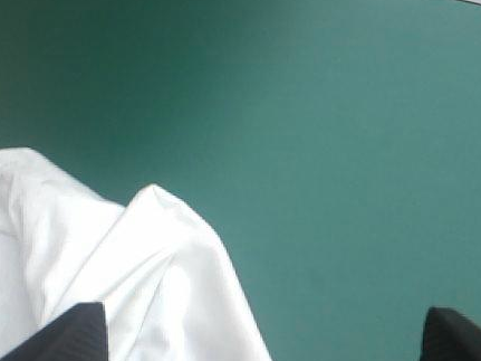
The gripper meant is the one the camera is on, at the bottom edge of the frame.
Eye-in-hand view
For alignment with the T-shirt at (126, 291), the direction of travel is left.
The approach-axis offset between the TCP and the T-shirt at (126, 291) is 22.6 cm.
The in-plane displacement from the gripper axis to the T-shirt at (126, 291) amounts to 9.2 cm to the left and 11.8 cm down.
